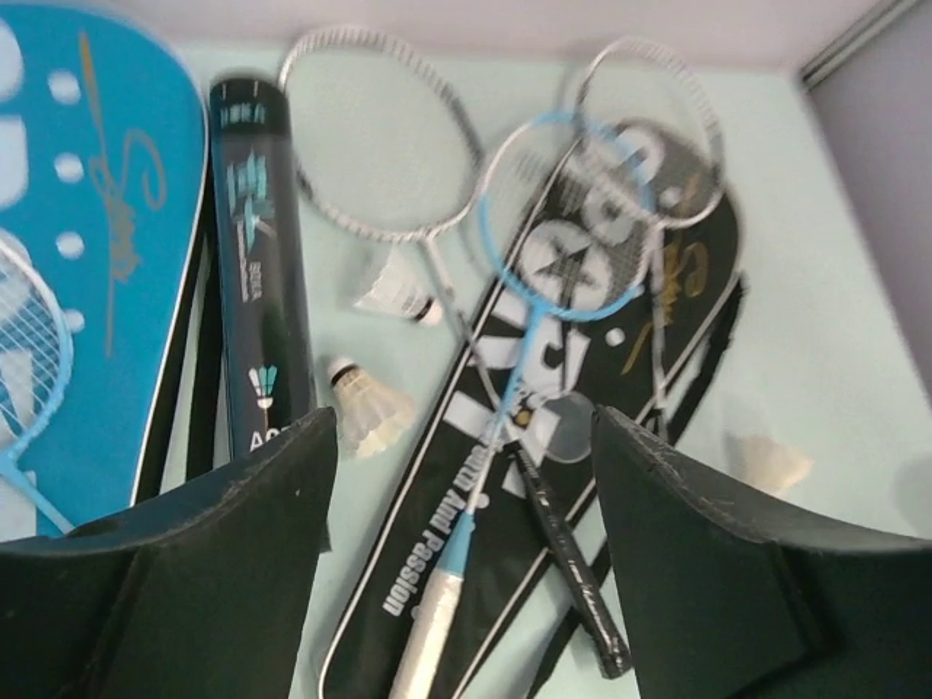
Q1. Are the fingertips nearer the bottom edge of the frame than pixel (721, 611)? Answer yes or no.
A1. no

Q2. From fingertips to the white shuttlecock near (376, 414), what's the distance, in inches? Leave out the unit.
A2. 11.6

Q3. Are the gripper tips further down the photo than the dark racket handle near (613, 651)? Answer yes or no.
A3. no

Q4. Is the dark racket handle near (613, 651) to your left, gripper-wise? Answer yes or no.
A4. no

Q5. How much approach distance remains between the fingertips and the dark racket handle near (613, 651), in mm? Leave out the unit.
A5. 24

